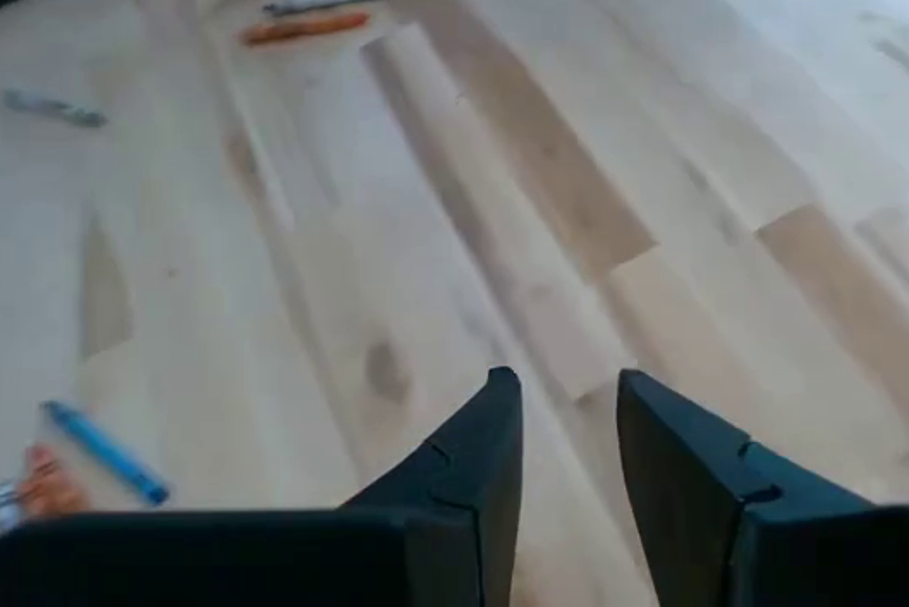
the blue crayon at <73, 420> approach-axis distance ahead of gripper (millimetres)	145
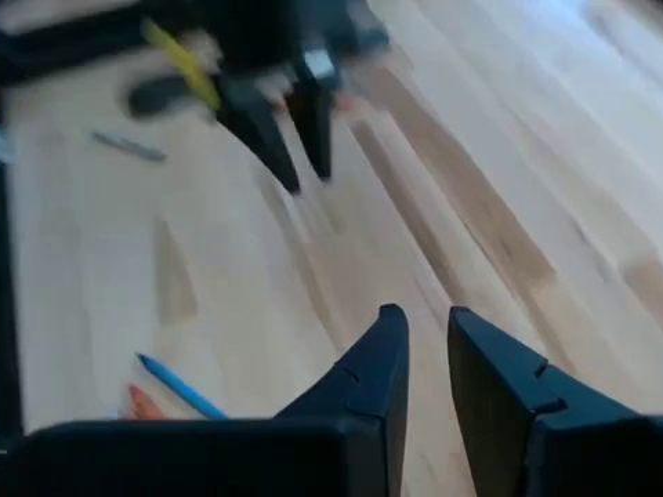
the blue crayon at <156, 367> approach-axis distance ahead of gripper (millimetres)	178
